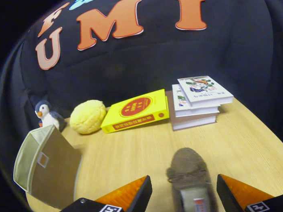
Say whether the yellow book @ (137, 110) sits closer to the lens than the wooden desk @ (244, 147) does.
No.
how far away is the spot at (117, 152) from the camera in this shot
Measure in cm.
The spot at (117, 152) lies at roughly 40.7 cm from the camera.
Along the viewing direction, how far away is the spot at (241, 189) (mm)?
The z-distance from the camera to the spot at (241, 189) is 67 mm.
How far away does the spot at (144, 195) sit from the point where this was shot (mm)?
The camera is separated from the spot at (144, 195) by 103 mm.
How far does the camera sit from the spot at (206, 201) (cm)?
From the lens, the spot at (206, 201) is about 14.3 cm away.
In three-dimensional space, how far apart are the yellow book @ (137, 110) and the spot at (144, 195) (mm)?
The distance of the yellow book @ (137, 110) from the spot at (144, 195) is about 399 mm.
